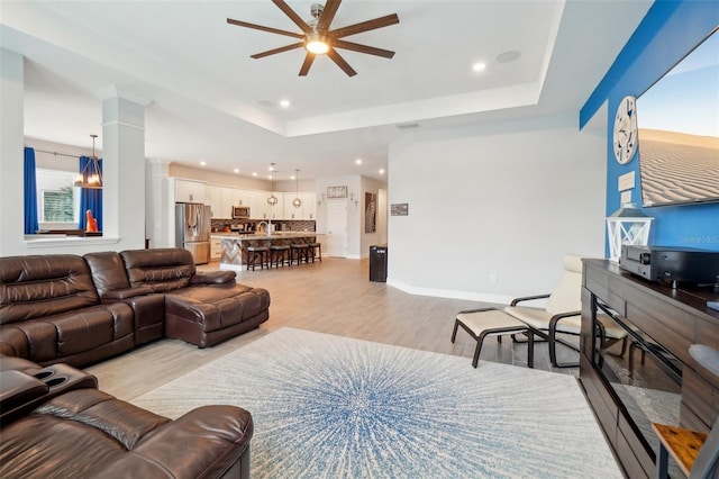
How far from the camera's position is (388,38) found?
3.28m

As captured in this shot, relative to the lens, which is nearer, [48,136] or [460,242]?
[460,242]

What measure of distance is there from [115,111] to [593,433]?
18.5 feet

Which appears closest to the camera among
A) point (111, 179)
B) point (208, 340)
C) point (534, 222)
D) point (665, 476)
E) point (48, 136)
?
point (665, 476)

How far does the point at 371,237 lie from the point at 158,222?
6555 mm

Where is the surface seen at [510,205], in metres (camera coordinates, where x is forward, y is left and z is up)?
(4.86, -2.32, 0.53)

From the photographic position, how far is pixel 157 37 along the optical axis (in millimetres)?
3338

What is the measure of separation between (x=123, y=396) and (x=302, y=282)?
4279mm

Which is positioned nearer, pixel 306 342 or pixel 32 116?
pixel 306 342

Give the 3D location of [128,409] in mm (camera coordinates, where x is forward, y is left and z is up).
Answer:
(1372, 1002, -739)

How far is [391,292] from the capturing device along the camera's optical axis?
559 cm

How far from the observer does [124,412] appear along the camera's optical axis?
4.41 ft

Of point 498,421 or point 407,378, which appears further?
point 407,378

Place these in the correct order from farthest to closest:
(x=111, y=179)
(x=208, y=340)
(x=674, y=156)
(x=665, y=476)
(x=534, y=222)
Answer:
(x=534, y=222) > (x=111, y=179) > (x=208, y=340) > (x=674, y=156) > (x=665, y=476)

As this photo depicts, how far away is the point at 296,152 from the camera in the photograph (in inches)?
286

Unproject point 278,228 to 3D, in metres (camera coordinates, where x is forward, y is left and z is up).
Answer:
(12.33, 3.18, 0.42)

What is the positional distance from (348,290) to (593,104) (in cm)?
440

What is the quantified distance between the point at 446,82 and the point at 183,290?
13.8 feet

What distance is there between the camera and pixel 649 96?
6.72 feet

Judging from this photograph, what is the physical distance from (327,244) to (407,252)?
5.80 metres

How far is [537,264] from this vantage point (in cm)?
473

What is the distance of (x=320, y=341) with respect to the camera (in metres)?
3.29

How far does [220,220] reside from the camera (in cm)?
1042
